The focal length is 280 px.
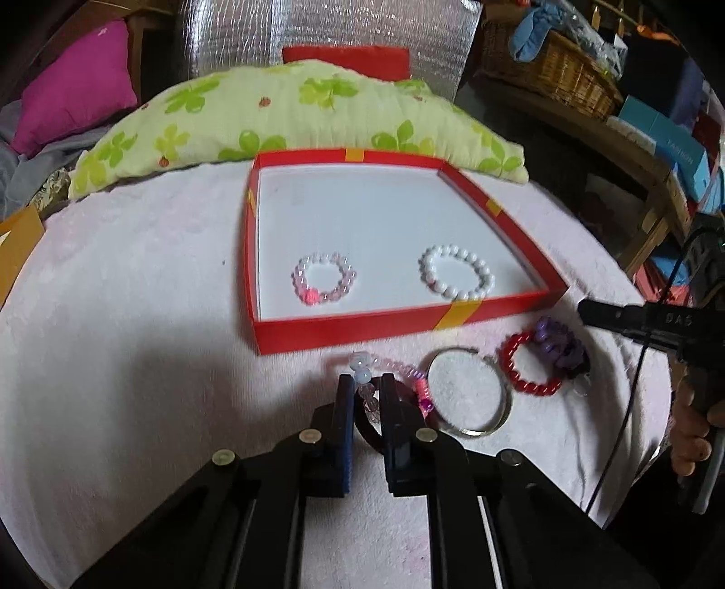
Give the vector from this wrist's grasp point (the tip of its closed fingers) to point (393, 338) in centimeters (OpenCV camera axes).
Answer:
(2.0, -1.7, 4.8)

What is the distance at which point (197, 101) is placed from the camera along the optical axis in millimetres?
278

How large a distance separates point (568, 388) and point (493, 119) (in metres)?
1.137

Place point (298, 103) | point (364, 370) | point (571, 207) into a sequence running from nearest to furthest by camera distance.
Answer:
1. point (364, 370)
2. point (298, 103)
3. point (571, 207)

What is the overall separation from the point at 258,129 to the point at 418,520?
45.6 centimetres

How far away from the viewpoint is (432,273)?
21.3 centimetres

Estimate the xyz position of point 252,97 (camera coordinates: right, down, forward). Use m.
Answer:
(-0.165, -0.322, 0.302)

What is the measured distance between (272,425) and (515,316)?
0.201 m

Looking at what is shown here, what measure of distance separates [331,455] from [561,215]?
621mm

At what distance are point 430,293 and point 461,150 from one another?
37.0cm

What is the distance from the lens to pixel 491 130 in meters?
0.882

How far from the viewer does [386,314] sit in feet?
0.511

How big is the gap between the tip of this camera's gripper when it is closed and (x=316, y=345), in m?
0.043

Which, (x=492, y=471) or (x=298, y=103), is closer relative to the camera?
(x=492, y=471)

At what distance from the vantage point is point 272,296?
18.0 cm

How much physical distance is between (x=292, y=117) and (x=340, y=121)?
7.2cm

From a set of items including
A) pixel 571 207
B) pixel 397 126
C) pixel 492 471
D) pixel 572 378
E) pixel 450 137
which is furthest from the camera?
pixel 571 207

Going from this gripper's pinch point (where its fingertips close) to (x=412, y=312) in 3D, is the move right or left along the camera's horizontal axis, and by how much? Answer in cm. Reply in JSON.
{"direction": "right", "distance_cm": 2.9}

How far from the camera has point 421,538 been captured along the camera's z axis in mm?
107

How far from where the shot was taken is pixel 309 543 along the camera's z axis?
98 millimetres

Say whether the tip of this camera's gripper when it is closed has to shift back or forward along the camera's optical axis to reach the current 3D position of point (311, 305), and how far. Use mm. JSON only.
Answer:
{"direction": "forward", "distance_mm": 49}

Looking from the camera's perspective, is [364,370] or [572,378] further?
[572,378]

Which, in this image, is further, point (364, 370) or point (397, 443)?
point (364, 370)

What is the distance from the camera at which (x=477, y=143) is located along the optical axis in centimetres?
41.7

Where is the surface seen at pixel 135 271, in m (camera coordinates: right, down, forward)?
(-0.193, -0.034, 0.177)

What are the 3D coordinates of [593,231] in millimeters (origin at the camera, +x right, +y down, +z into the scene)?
(743, -256, 638)

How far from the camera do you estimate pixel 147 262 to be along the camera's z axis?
18.5 cm
